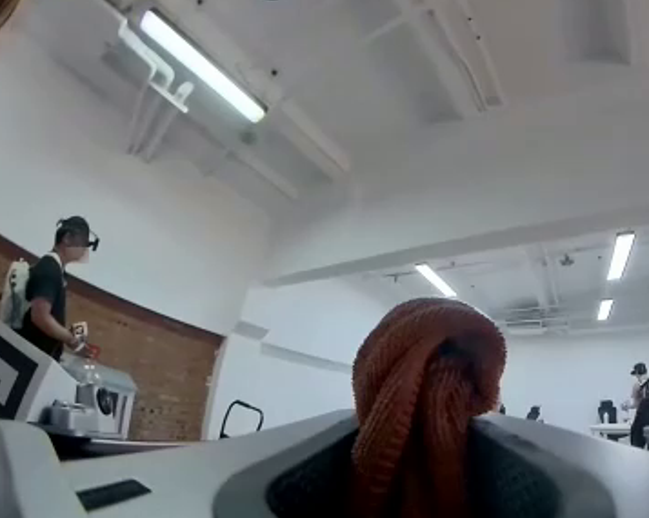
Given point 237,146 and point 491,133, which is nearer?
point 491,133

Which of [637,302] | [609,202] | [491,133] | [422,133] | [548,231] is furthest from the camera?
[637,302]

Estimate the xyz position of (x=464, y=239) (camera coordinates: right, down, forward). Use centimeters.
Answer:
(93.6, -14.7, 169.9)

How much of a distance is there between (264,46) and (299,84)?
49.4cm

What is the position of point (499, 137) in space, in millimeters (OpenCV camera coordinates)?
(1311, -1009, 1786)

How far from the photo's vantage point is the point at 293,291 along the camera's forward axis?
4284 millimetres

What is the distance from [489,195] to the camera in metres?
1.647

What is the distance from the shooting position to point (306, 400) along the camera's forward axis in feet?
13.517

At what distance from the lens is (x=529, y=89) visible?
1.730m

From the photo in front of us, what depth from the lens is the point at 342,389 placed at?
456.8cm

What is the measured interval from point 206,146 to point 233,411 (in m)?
3.281

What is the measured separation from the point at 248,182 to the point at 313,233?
4.643 ft

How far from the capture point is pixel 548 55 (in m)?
1.440

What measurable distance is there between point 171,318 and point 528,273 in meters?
5.394

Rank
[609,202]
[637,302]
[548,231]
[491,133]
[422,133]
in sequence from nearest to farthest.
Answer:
[609,202] < [548,231] < [491,133] < [422,133] < [637,302]

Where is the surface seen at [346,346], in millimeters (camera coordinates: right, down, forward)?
(337, 1522, 4725)

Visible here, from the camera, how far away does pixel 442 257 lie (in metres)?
1.970

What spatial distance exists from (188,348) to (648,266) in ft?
23.152

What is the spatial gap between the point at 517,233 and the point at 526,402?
5.532 meters

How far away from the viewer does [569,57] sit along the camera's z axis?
135.7cm

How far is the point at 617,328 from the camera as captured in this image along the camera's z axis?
11.215 ft

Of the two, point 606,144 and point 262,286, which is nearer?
point 606,144

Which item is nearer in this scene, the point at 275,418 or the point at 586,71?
the point at 586,71
